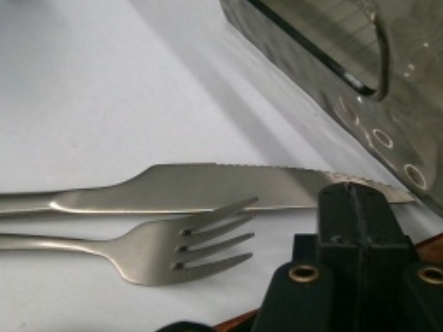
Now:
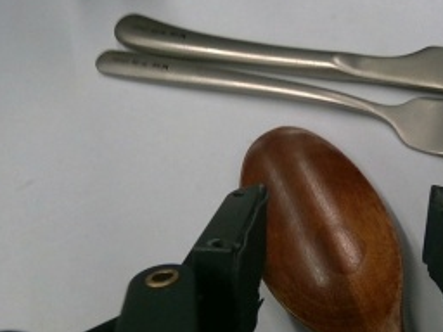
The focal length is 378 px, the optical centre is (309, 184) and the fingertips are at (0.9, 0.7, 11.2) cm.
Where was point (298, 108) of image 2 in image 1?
[25, 258]
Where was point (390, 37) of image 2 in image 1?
[124, 158]
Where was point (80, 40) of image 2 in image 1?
out of view
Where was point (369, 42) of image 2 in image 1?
[103, 168]
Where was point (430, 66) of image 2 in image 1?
[148, 189]
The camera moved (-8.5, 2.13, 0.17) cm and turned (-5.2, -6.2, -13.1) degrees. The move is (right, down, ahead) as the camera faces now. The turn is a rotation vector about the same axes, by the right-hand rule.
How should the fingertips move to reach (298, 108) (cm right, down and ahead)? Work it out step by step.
In image 1: (25, 258)
Lens distortion: small
Without the rotation = (25, 258) rotated by (5.2, 6.2, 13.1) degrees = (81, 163)
Shift in x = 81 - 298 = -217 px
Pixels from centre = 81 - 309 = -228 px
Depth = (focal length × move right - pixels from centre × move ahead) / shift = (378 × (-8.5) - (-228) × 0.17) / (-217) = (-3213 - (-38.76)) / (-217) = -3174.24 / (-217) = 14.6 cm
Right of the camera = (x - centre x) × depth / focal length = (298 - 309) × 14.6 / 378 = -0.4 cm
Down from the camera = (y - centre y) × depth / focal length = (108 - 184) × 14.6 / 378 = -2.9 cm
From the fingertips = (right, down, depth) - fingertips = (-0.4, -2.9, 14.6) - (0.9, 0.7, 11.2) = (-1.3, -3.6, 3.4) cm
Would the fingertips close on that exact spot? no
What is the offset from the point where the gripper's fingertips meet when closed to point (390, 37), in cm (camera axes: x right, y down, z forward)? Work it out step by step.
In image 1: (124, 158)
Lens distortion: small
Without the rotation = (124, 158) rotated by (5.2, 6.2, 13.1) degrees = (184, 90)
Shift in x = 184 - 390 = -206 px
Pixels from centre = 184 - 309 = -125 px
Depth = (focal length × move right - pixels from centre × move ahead) / shift = (378 × (-8.5) - (-125) × 0.17) / (-206) = (-3213 - (-21.25)) / (-206) = -3191.75 / (-206) = 15.5 cm
Right of the camera = (x - centre x) × depth / focal length = (390 - 309) × 15.5 / 378 = 3.3 cm
Down from the camera = (y - centre y) × depth / focal length = (37 - 184) × 15.5 / 378 = -6.0 cm
From the fingertips = (right, down, depth) - fingertips = (3.3, -6.0, 15.5) - (0.9, 0.7, 11.2) = (2.4, -6.7, 4.3) cm
Would the fingertips close on that exact spot? no
